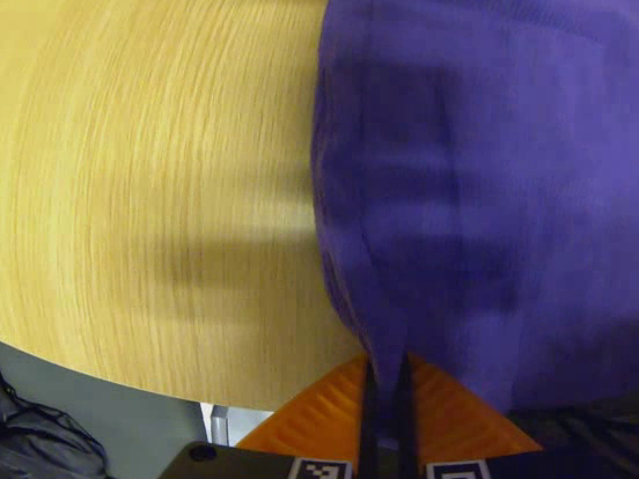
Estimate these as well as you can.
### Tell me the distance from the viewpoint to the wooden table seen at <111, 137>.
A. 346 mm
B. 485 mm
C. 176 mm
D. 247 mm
C. 176 mm

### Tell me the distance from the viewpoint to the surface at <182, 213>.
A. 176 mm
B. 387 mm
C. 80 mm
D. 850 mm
A. 176 mm

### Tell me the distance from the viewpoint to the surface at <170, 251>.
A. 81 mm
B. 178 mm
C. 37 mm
B. 178 mm

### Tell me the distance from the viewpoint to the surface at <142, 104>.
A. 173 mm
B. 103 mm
A. 173 mm

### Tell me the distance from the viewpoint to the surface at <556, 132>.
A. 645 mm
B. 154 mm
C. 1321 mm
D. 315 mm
B. 154 mm

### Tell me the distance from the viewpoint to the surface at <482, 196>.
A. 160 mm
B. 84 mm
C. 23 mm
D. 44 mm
A. 160 mm

